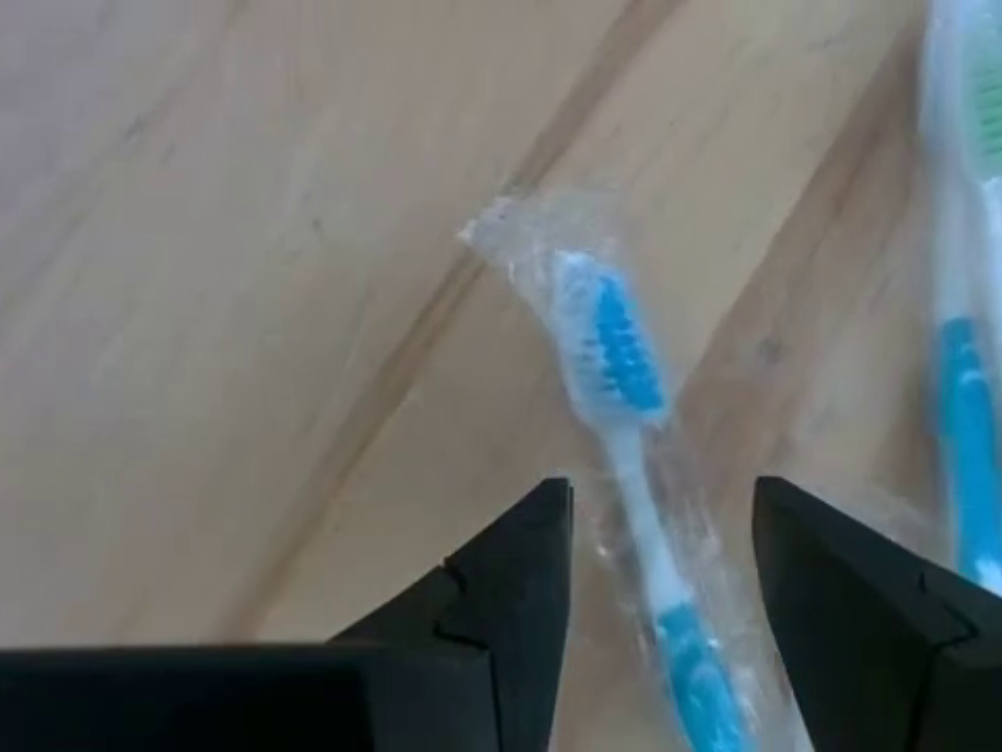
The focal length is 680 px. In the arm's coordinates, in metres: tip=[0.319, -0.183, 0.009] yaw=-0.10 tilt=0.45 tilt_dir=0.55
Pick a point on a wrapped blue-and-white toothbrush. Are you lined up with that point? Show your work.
Wrapped blue-and-white toothbrush: pixel (629, 452)
Spot straight below the gripper: (627, 484)
Offset right in the picture ~ 0.000 m
Offset up in the picture ~ 0.006 m
Picture right, in the arm's axes = (cos(yaw), sin(yaw)) = (cos(-0.10), sin(-0.10)) = (0.995, -0.100)
Picture up, in the arm's axes = (-sin(yaw), cos(yaw)) = (0.100, 0.995)
Move = offset right * picture right + offset up * picture up = 0.000 * (0.995, -0.100) + 0.006 * (0.100, 0.995) = (0.001, 0.006) m
New position = tip + move = (0.319, -0.183) + (0.001, 0.006) = (0.320, -0.177) m
Length of the move = sqrt(0.001**2 + 0.006**2) = 0.006 m
Lined up (within 0.02 m)? 0.006 < 0.02, so yes
